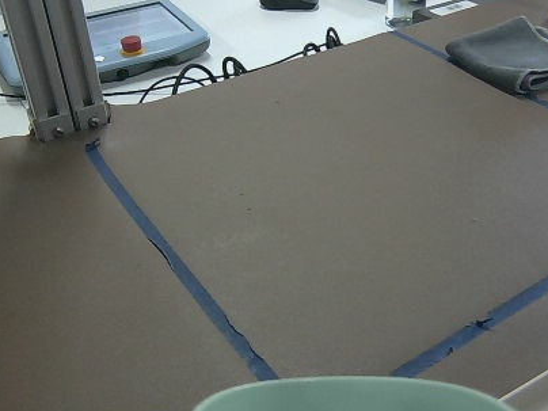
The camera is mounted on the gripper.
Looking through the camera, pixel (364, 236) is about 45.7 cm away.
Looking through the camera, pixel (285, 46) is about 99.1 cm away.
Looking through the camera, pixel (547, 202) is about 47.8 cm away.
